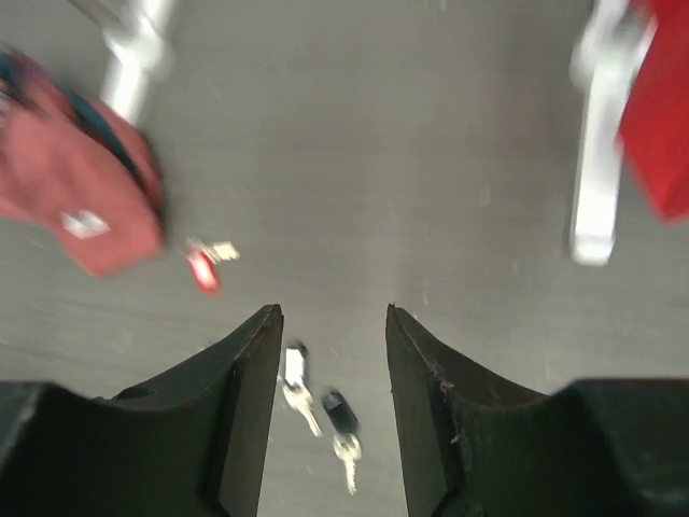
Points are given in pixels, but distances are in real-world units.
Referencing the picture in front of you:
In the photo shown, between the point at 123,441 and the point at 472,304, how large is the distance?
14.77 inches

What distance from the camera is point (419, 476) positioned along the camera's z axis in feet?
0.290

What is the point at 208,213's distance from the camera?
462 mm

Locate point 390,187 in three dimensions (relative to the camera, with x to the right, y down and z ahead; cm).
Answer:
(5.1, -7.4, 41.7)

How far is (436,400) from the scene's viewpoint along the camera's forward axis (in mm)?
72

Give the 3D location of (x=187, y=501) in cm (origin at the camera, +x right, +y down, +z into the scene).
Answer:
(-2.4, 3.7, 6.6)

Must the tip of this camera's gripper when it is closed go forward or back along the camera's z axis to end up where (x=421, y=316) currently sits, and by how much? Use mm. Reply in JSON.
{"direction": "forward", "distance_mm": 252}

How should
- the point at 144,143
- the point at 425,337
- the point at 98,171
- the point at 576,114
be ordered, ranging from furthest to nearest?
the point at 144,143 → the point at 98,171 → the point at 576,114 → the point at 425,337

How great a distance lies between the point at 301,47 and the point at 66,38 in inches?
12.45

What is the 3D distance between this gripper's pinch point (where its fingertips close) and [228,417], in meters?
0.074

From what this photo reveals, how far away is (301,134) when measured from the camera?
442mm

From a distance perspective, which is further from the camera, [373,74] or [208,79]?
[208,79]

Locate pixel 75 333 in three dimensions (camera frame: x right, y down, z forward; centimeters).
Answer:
(-30.9, 8.2, 49.3)

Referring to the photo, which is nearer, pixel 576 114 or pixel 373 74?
pixel 576 114

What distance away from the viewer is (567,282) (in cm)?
37.4

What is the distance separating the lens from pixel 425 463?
81 mm

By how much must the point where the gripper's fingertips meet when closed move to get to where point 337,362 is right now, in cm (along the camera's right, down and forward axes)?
(0.1, 8.0, 26.8)

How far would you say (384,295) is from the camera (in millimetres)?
411

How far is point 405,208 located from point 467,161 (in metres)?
0.073

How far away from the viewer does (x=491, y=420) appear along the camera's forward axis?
0.046 m

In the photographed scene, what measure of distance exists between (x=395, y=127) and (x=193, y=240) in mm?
246

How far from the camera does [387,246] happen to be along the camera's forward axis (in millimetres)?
413

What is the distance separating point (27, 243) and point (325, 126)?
39.8 centimetres

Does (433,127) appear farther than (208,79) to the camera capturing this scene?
No

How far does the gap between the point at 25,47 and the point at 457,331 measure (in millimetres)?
632

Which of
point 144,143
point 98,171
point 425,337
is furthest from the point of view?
point 144,143

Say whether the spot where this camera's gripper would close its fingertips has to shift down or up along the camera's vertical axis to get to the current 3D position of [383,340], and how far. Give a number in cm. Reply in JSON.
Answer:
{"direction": "down", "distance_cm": 5.7}
